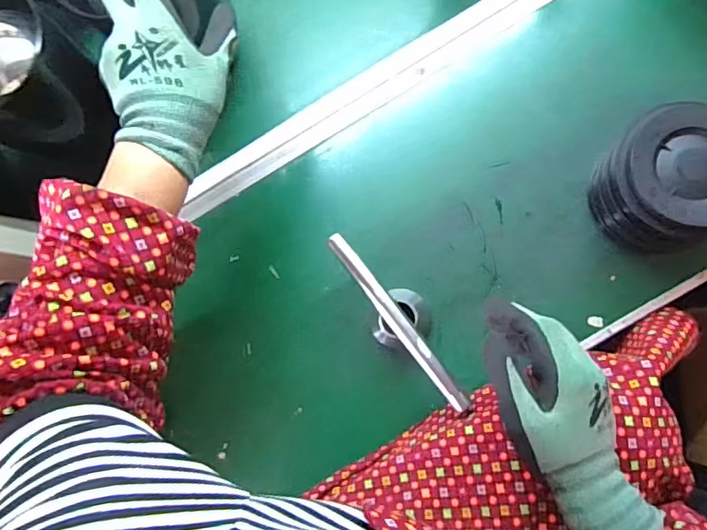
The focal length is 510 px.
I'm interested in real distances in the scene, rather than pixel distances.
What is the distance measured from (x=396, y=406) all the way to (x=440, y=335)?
87 millimetres

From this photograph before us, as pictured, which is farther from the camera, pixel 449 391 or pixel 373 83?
pixel 373 83

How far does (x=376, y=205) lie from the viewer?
55.6 cm

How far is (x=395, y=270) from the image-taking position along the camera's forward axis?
21.43 inches

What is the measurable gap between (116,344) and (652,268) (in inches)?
19.23

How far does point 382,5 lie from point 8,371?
20.71 inches

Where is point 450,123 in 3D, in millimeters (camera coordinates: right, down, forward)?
(106, -154, 555)

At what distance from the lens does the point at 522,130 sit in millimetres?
547

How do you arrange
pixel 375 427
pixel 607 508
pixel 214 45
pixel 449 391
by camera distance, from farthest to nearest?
pixel 375 427
pixel 449 391
pixel 214 45
pixel 607 508

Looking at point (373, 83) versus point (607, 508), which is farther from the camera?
point (373, 83)

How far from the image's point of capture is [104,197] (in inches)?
13.51

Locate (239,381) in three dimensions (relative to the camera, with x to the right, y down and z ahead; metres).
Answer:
(-0.124, 0.127, 0.553)

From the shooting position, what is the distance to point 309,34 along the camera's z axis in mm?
600

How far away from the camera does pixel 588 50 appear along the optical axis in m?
0.552

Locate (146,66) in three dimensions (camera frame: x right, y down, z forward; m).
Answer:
(-0.151, -0.144, 0.370)

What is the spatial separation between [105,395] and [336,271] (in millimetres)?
271

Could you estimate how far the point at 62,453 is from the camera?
0.897 feet

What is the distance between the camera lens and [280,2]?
0.597 meters

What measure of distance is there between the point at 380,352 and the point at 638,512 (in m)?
0.267

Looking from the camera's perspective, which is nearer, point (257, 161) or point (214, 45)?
point (214, 45)

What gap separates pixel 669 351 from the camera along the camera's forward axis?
1.481ft

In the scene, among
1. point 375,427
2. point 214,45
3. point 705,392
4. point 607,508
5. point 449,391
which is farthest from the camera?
point 705,392
